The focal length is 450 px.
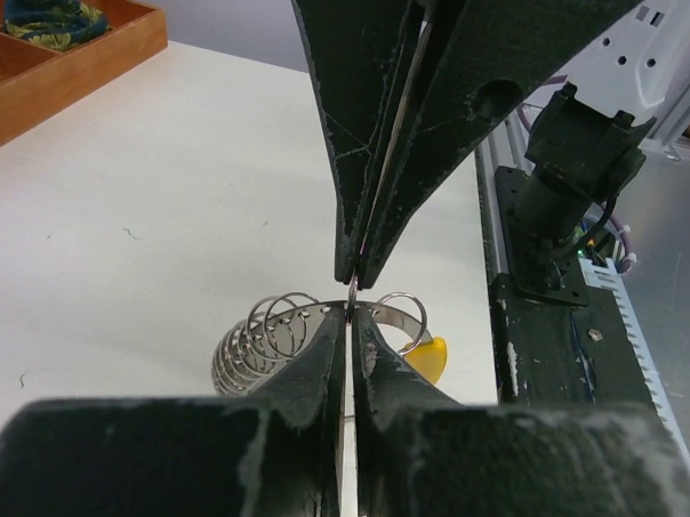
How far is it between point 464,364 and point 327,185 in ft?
0.73

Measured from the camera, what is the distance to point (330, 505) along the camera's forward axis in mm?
63

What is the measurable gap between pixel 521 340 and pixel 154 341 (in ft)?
0.91

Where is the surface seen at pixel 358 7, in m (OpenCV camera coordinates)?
(0.002, -0.037, 0.065)

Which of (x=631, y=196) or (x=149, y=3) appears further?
(x=149, y=3)

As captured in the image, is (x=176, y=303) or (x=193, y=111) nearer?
(x=176, y=303)

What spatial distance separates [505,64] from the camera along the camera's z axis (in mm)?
67

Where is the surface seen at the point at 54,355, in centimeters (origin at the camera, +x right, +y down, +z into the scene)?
(-18.6, 6.2, 28.6)

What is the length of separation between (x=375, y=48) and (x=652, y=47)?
0.32 metres

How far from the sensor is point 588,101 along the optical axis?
0.33m

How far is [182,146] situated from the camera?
459 millimetres

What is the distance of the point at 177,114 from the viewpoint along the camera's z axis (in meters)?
0.50

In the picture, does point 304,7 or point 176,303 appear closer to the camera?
point 304,7

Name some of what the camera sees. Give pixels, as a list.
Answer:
- yellow tag [427, 357]
- thin silvery keyring [396, 308]

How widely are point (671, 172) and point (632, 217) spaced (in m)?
0.17

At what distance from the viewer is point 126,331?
1.006 feet

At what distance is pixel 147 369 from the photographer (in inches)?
11.43

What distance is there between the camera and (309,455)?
0.05 metres
